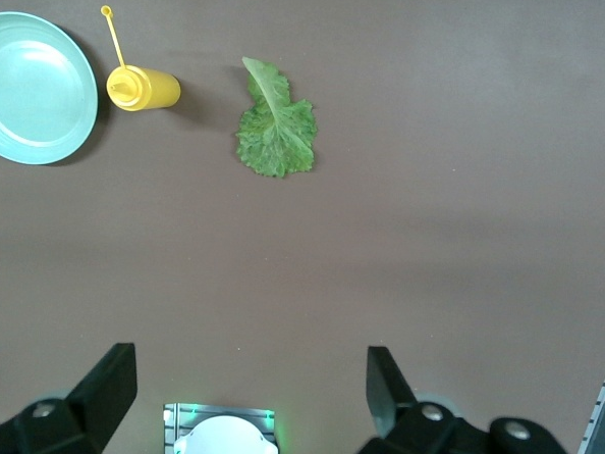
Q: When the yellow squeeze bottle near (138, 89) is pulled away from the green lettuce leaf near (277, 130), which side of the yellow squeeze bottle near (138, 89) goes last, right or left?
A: Right.
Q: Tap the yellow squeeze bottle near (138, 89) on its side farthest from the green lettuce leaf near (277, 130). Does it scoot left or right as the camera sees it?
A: Right.
